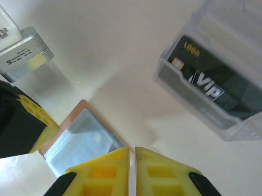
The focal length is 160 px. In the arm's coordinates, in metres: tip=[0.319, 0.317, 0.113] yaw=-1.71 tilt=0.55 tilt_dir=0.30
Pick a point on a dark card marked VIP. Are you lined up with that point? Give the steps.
Dark card marked VIP: at (208, 87)
Where the gripper would land: (152, 129)
Offset right in the picture ~ 0.053 m
Offset up in the picture ~ 0.044 m
Picture right, in the arm's axes = (cos(yaw), sin(yaw)) = (cos(-1.71), sin(-1.71)) = (-0.139, -0.990)
Picture up, in the arm's axes = (-sin(yaw), cos(yaw)) = (0.990, -0.139)
Move = offset right * picture right + offset up * picture up = 0.053 * (-0.139, -0.990) + 0.044 * (0.990, -0.139) = (0.036, -0.059) m
New position = tip + move = (0.319, 0.317) + (0.036, -0.059) = (0.355, 0.258) m
Length of the move = sqrt(0.036**2 + (-0.059)**2) = 0.069 m
Lined up (within 0.02 m)? 0.069 >= 0.02, so no
